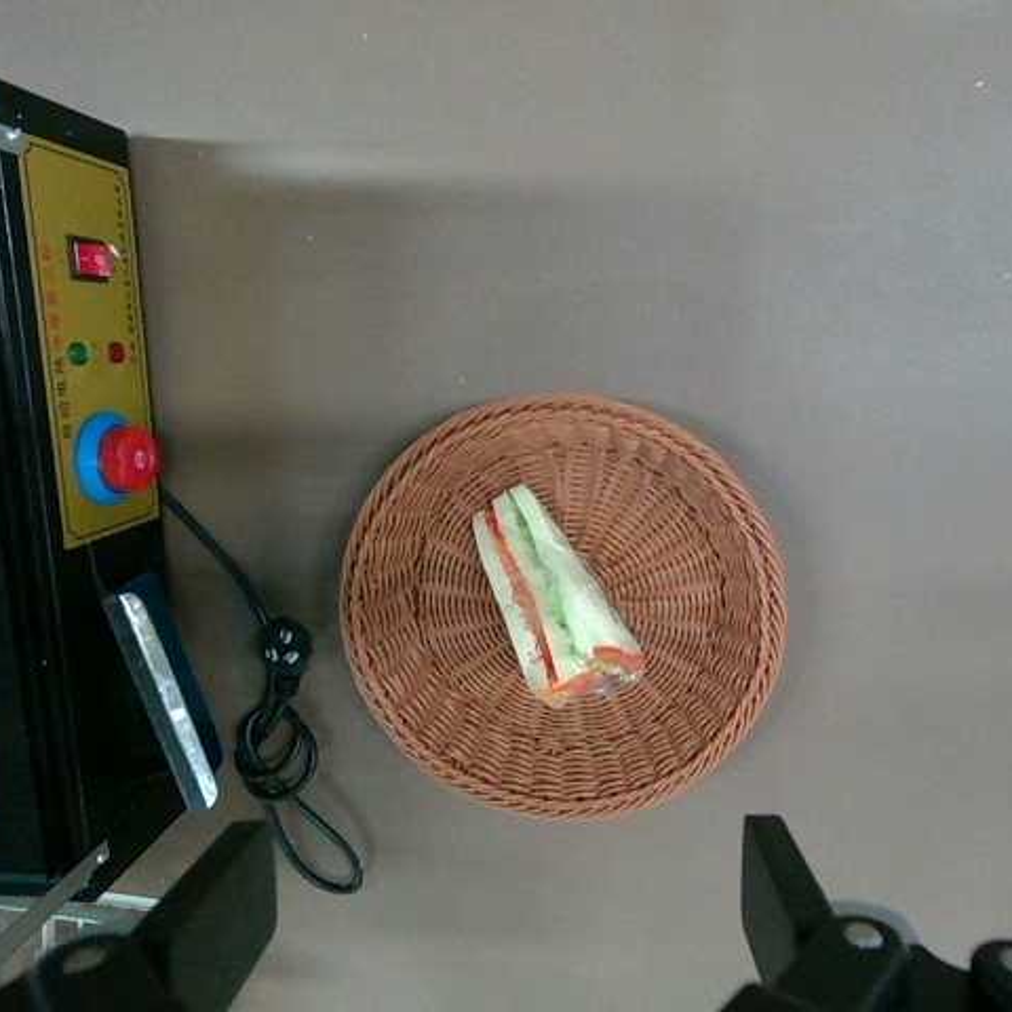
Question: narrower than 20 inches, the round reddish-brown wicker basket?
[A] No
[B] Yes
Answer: B

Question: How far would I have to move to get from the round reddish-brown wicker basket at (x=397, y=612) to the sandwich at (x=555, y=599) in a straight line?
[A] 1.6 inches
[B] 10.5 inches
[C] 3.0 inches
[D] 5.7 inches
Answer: D

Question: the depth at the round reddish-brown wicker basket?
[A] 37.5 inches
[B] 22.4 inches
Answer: B

